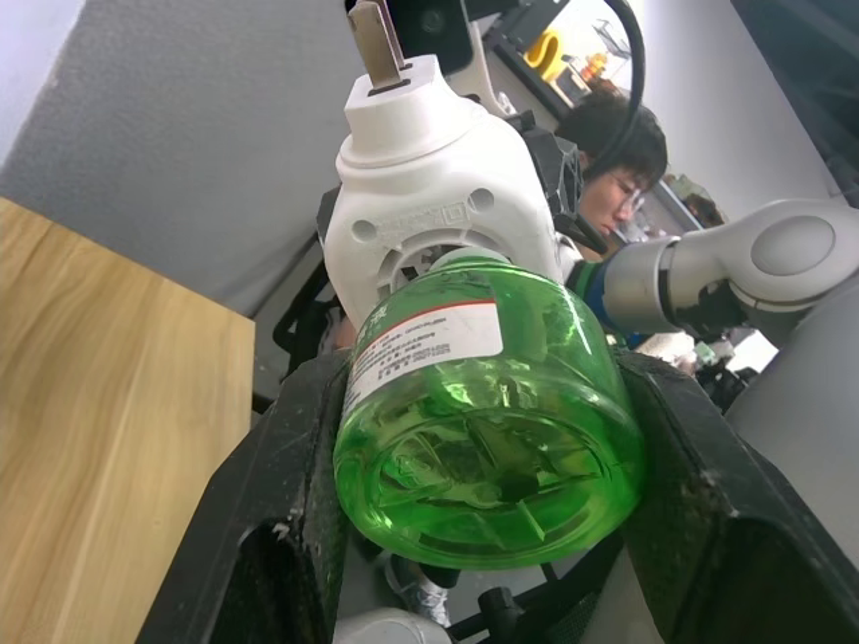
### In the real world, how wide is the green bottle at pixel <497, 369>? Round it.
4cm

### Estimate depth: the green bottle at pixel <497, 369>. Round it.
6cm

